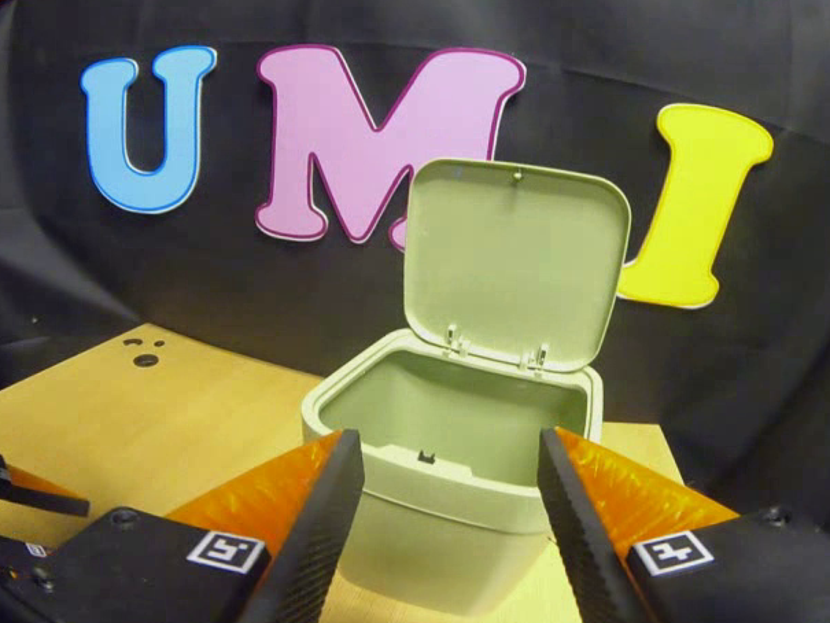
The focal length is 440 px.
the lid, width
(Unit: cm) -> 19.4 centimeters
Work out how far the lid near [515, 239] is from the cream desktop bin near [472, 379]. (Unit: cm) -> 16.6 centimeters
